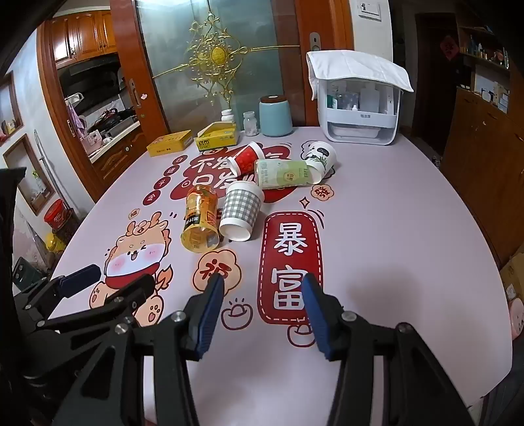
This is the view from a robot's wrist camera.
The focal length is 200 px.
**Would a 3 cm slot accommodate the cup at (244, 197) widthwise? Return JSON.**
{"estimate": false}

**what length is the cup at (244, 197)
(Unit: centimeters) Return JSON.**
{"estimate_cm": 10.3}

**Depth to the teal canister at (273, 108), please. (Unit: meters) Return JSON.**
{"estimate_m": 0.559}

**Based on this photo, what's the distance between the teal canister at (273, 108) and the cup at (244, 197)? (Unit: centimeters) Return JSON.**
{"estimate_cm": 40.6}

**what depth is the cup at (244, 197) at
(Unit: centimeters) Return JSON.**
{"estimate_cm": 32.5}

